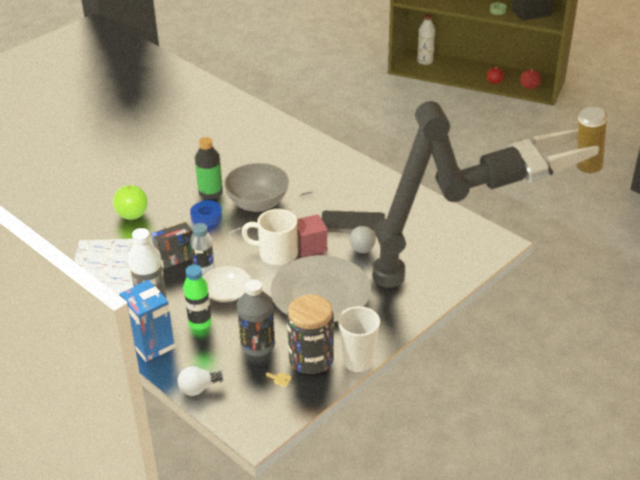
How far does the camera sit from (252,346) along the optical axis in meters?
1.97

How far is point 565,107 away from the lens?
152.05 inches

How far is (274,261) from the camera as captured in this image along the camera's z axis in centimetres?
218.1

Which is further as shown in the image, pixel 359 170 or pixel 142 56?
pixel 142 56

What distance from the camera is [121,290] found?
82.91 inches

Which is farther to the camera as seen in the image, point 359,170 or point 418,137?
point 359,170

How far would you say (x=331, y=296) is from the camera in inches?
82.80

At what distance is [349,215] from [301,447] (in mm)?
686

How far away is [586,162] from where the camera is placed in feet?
6.70

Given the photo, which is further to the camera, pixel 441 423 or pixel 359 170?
pixel 441 423

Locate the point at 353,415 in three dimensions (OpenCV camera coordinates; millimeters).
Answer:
(88, 462, 2719)

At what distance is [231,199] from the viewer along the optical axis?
2298mm

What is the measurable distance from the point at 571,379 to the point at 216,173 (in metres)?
1.16

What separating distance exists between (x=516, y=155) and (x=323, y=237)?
453 millimetres

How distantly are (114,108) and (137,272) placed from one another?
806 millimetres

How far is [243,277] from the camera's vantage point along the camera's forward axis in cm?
213.5

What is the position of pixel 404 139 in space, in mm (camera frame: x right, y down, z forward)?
(304, -361, 3711)

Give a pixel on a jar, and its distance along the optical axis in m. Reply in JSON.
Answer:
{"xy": [310, 334], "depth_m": 1.870}
